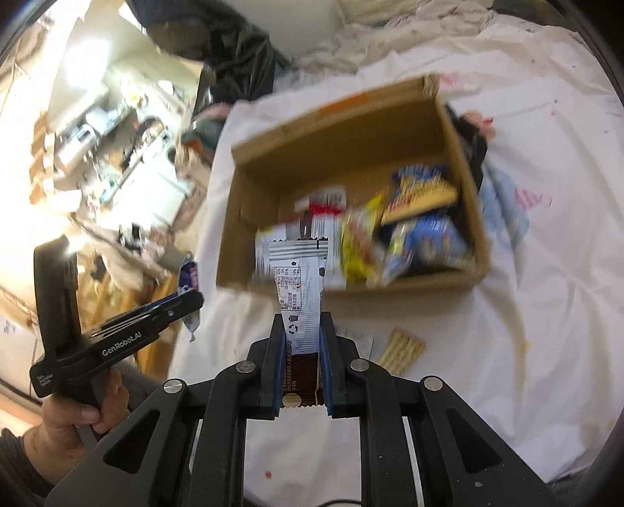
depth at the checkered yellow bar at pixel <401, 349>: 21.0 centimetres
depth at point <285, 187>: 38.2 centimetres
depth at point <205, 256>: 48.4 centimetres
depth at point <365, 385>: 6.7 centimetres
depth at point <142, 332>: 13.2 centimetres
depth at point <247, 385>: 7.1 centimetres
